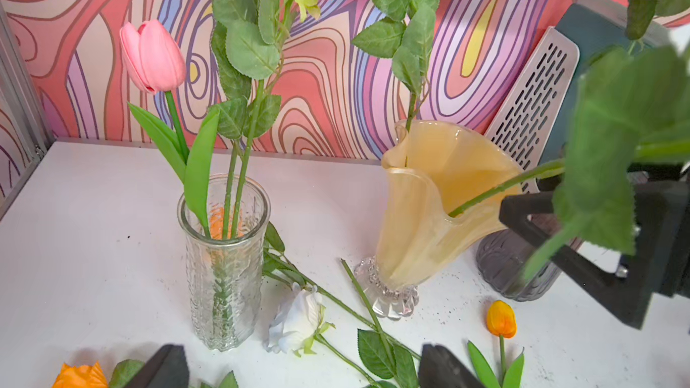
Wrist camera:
Approach-axis distance from fingertips to the pink tulip at <152, 56>, please.
approximately 15.8 cm
Vertically, in the gripper's view, how far is the pink tulip at <152, 56> from the jaws' center line?
up by 5.3 cm
To get my fingers lined up with the pink tulip at <152, 56>, which way and how far do I move sideways?
left by 9.2 cm
